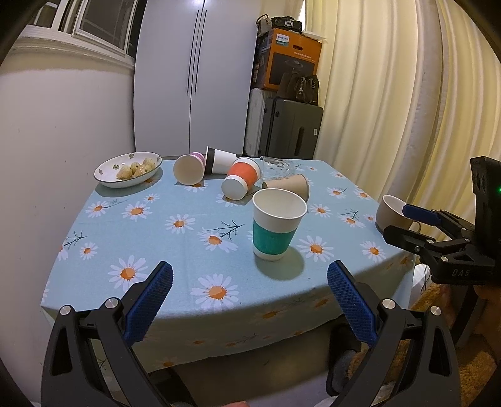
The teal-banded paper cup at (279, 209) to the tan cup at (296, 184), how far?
approx 12.3 cm

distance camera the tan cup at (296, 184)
39.2 cm.

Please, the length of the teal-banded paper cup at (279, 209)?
10.4 cm or so.

